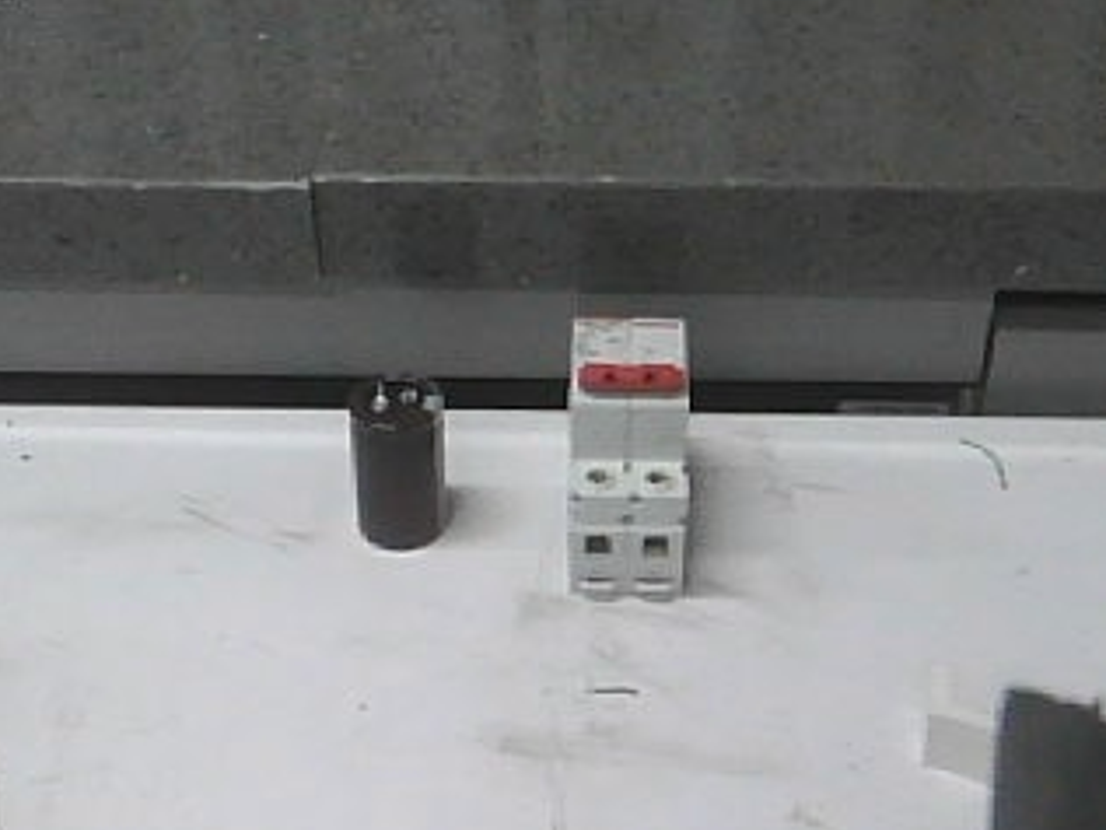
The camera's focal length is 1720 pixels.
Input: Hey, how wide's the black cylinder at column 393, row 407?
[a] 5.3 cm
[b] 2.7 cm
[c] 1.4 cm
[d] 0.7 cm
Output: [b] 2.7 cm
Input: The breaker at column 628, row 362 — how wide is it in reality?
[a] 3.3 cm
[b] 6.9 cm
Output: [a] 3.3 cm
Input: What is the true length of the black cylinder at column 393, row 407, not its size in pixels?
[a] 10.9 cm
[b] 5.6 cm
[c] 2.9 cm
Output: [b] 5.6 cm
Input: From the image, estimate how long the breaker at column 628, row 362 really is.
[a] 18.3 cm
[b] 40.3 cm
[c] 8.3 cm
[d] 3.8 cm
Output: [c] 8.3 cm
